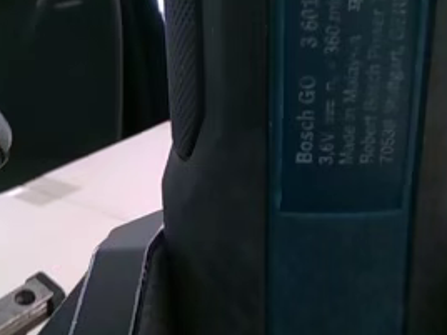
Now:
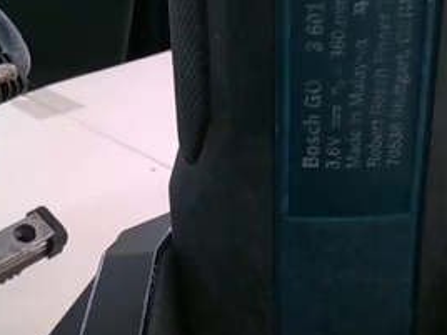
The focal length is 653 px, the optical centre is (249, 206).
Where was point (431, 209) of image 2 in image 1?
on the gripper
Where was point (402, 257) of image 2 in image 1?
on the gripper
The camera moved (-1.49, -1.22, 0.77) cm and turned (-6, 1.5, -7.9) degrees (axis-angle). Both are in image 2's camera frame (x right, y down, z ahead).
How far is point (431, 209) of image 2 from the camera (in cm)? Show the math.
Same point in image 1: it moves with the camera, so can't triangulate
Depth ≈ 6.9 cm
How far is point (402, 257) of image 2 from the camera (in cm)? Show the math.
Same point in image 1: it moves with the camera, so can't triangulate
Depth ≈ 6.9 cm
